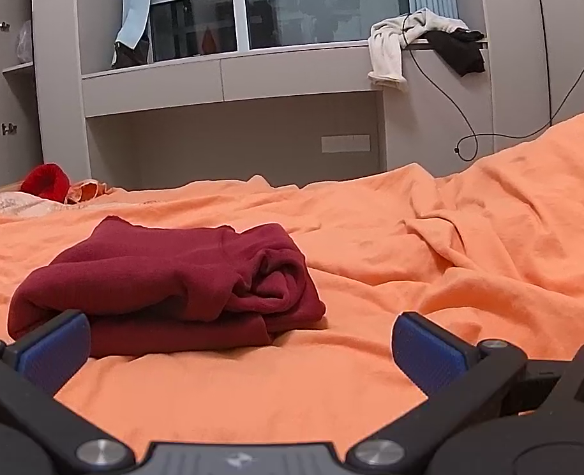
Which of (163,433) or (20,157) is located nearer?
(163,433)

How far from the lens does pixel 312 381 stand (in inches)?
10.60

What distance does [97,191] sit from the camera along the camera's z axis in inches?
57.60

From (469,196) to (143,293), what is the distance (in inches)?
18.52

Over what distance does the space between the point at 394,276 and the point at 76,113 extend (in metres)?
1.92

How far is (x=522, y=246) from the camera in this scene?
0.43 meters

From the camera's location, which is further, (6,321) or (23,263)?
(23,263)

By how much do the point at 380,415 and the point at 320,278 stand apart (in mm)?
216

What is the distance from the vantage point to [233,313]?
12.60 inches

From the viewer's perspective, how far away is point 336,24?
2.48 m

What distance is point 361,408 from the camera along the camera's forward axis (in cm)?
24.2

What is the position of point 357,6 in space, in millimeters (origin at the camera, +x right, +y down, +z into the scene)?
(397, -1288, 2446)

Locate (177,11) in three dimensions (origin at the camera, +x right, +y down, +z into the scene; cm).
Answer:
(-63.5, -128.3, 242.8)

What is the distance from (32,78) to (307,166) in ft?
5.09

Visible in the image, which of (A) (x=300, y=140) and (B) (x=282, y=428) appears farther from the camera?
(A) (x=300, y=140)

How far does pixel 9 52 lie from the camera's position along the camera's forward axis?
1.97 meters

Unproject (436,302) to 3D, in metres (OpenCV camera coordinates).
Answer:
(0.123, 0.056, 0.388)

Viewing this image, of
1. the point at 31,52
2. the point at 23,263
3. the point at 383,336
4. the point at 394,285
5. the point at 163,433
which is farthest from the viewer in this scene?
the point at 31,52

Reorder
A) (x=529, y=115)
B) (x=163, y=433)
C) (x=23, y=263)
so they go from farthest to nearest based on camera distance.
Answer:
(x=529, y=115) → (x=23, y=263) → (x=163, y=433)

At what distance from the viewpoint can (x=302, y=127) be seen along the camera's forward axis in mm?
2332

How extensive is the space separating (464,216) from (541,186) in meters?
0.11

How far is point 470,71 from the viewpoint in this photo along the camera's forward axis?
66.62 inches

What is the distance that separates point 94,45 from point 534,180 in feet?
6.82
